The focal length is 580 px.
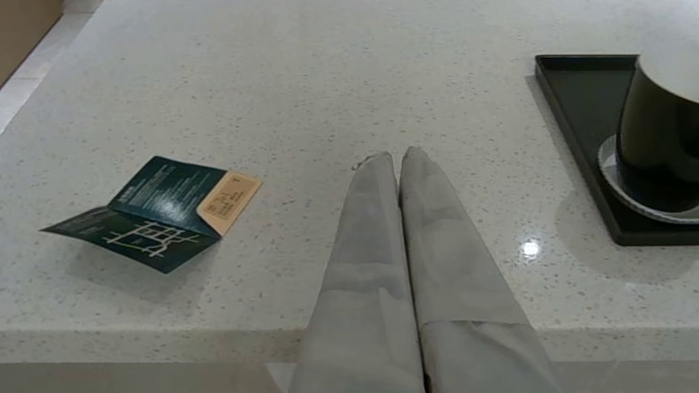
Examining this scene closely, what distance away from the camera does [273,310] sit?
35.4 cm

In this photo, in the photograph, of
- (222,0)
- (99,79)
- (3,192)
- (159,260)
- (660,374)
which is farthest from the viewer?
(660,374)

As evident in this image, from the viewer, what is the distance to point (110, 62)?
589 mm

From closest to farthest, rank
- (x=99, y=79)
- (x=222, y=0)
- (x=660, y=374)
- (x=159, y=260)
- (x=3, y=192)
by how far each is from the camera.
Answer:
(x=159, y=260)
(x=3, y=192)
(x=99, y=79)
(x=222, y=0)
(x=660, y=374)

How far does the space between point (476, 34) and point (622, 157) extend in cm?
27.9

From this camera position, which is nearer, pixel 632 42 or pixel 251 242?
pixel 251 242

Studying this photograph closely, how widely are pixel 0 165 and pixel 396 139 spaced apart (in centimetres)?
32.3

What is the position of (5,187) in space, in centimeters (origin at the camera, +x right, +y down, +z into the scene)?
(-26.4, -0.7, 44.0)

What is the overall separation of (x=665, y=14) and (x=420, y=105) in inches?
13.96

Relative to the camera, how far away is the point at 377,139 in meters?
0.489

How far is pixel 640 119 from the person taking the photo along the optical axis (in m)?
0.376

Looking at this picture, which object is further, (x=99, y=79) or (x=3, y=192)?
(x=99, y=79)

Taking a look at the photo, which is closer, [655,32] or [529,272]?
[529,272]

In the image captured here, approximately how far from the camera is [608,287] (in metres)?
0.367

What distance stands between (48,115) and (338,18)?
328mm

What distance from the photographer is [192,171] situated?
0.451m

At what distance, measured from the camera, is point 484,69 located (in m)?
0.576

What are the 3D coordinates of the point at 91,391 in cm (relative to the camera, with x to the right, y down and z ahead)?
(-20.7, 15.7, 45.7)

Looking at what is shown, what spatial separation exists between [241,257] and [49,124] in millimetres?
247

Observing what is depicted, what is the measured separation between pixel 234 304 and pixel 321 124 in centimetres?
20.2

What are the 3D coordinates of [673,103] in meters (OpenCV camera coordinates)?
(0.197, -0.056, 0.349)

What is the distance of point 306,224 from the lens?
1.344ft

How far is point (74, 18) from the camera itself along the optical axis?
292.4 cm
